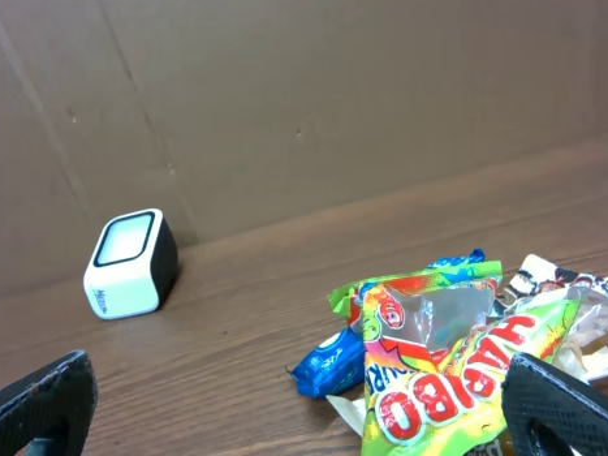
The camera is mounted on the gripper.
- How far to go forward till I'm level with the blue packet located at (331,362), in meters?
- 0.162 meters along the approach axis.
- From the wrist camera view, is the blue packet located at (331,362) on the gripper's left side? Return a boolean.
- false
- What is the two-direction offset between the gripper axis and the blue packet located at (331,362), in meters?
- The gripper should go 0.024 meters right and 0.148 meters down.
